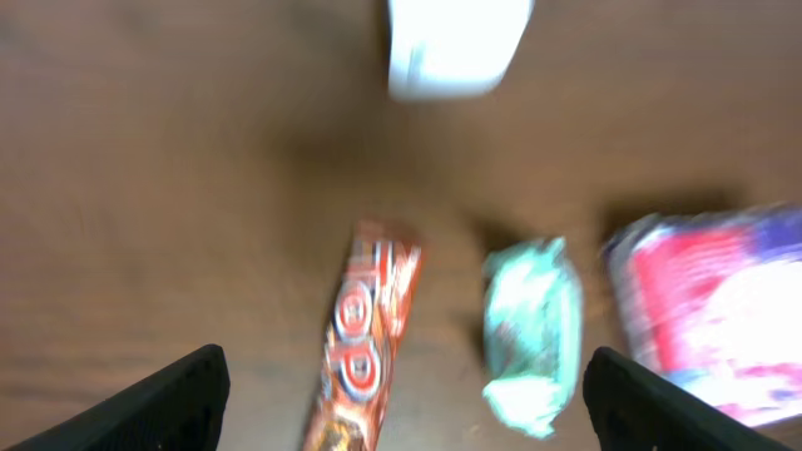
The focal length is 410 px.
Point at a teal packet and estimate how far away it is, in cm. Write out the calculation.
Position in the image: (533, 313)
Edge pixels: (484, 338), (581, 339)
Span in pixels = √((581 − 484)² + (339 − 338)²) = 97 px
True span ≈ 5.7 cm
Distance = focal length × true span / span in pixels = 410 × 5.7 / 97 = 24.1 cm
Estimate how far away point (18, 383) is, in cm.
22.1
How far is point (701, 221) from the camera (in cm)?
25.5
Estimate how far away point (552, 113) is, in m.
0.31
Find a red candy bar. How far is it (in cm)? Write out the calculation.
Position in the image: (366, 330)
Edge pixels: (326, 332), (396, 349)
Span in pixels = √((396 − 326)² + (349 − 332)²) = 72 px
True span ≈ 4.4 cm
Distance = focal length × true span / span in pixels = 410 × 4.4 / 72 = 25.1 cm
